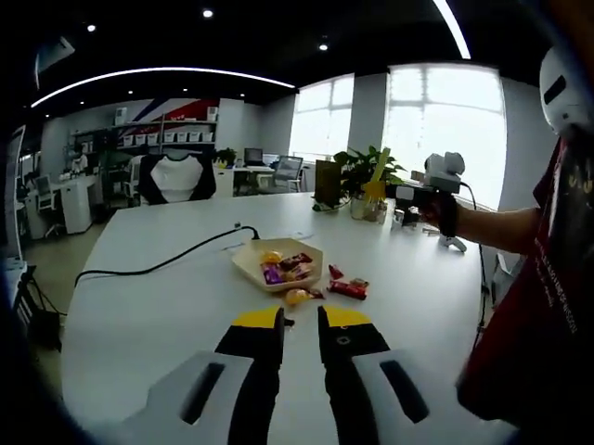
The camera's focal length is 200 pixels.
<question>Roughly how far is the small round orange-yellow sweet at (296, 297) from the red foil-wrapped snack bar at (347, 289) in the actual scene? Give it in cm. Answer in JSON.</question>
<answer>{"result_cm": 11.8}</answer>
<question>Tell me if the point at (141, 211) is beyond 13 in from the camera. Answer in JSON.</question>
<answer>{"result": true}</answer>
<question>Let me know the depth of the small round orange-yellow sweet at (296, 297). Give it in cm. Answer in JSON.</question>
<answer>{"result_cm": 32.1}</answer>
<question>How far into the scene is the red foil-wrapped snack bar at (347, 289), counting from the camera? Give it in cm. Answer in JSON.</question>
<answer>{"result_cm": 37.7}</answer>
